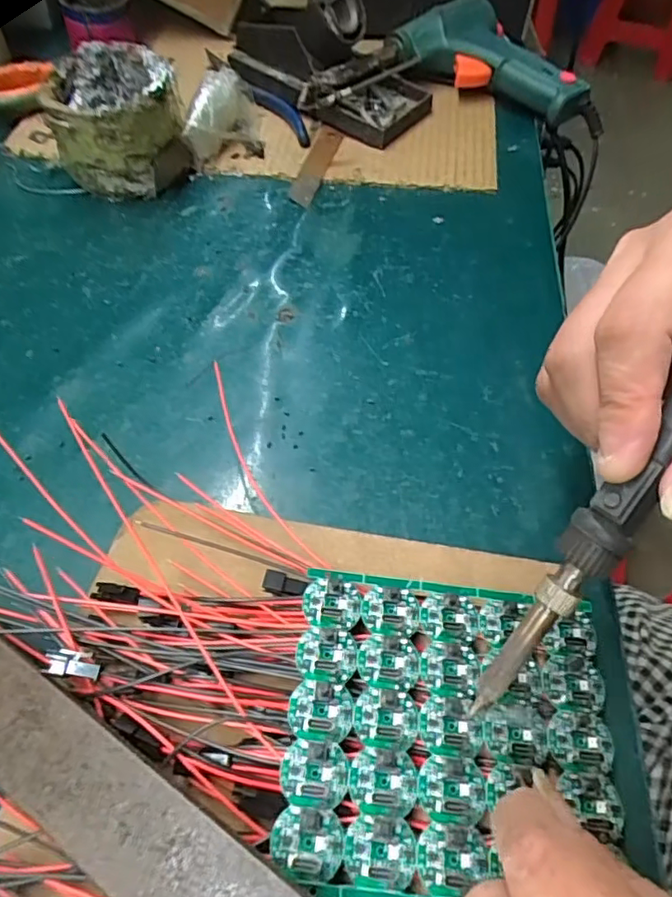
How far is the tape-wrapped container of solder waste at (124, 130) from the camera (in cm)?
39.7
